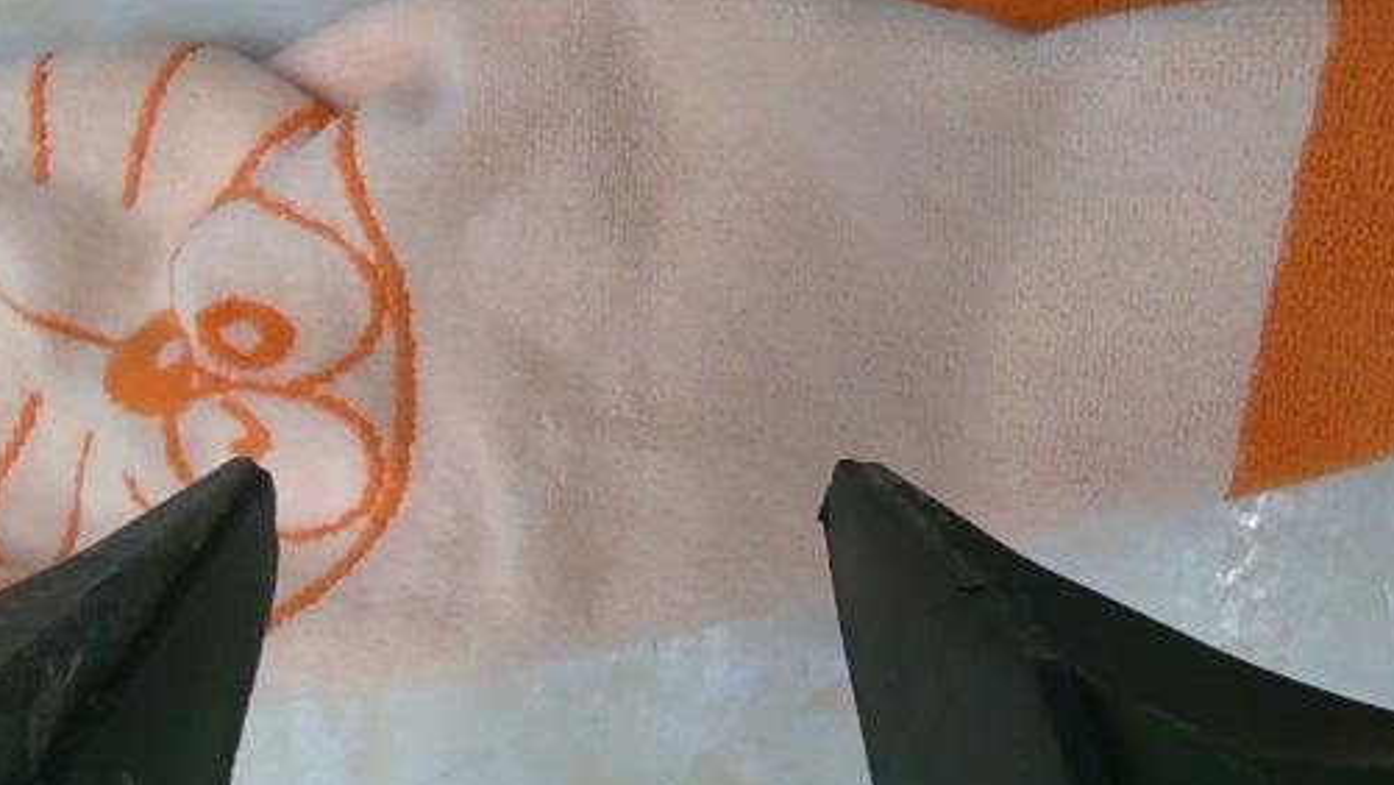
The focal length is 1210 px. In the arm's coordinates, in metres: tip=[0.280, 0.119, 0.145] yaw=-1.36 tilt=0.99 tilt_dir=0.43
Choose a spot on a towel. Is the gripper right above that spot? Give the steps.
Towel: pixel (1086, 232)
Going straight down, the gripper lands at: (750, 456)
Gap right in the picture ≈ 0.072 m
Gap up in the picture ≈ 0.047 m
Picture right, in the arm's axes = (cos(yaw), sin(yaw)) = (cos(-1.36), sin(-1.36)) = (0.209, -0.978)
Picture up, in the arm's axes = (-sin(yaw), cos(yaw)) = (0.978, 0.209)
Move = gap right · picture right + gap up · picture up = 0.072 · (0.209, -0.978) + 0.047 · (0.978, 0.209) = (0.061, -0.061) m
Goal = tip + move = (0.280, 0.119) + (0.061, -0.061) = (0.341, 0.058) m
Distance to move = √(0.061² + (-0.061)²) = 0.086 m
Lined up (within 0.02 m)? 0.086 ≥ 0.02, so no
